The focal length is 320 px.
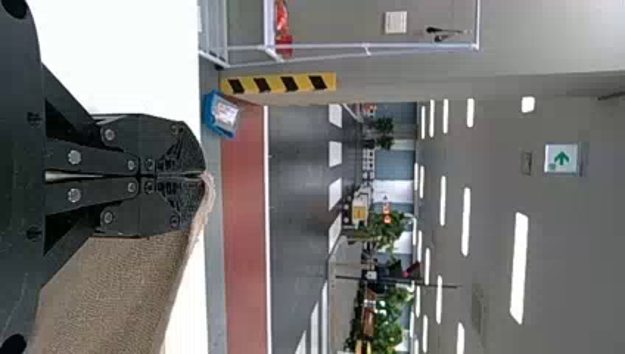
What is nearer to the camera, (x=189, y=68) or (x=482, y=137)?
(x=189, y=68)

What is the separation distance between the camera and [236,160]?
2476 mm

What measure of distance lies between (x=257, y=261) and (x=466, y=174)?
4792 millimetres

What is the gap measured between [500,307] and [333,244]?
152.46 inches

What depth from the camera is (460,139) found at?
6.611 meters

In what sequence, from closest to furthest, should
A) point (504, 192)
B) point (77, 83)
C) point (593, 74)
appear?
point (77, 83), point (593, 74), point (504, 192)

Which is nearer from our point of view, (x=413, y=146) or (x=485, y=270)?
(x=485, y=270)

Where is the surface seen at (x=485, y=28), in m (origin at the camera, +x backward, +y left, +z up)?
(-1.778, -0.973, 0.826)

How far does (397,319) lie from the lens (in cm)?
1198.6

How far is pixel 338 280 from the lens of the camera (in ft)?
24.599

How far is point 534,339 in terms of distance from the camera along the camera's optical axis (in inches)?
130.13

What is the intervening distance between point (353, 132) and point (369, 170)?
432.2cm

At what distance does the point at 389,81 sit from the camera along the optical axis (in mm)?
1943

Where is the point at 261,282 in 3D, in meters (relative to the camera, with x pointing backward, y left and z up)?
(-3.035, 0.485, -1.017)

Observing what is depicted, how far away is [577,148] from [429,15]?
1737mm

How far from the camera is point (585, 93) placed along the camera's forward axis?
2.220 meters

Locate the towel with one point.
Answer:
(123, 288)

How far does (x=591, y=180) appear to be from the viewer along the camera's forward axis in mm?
2455
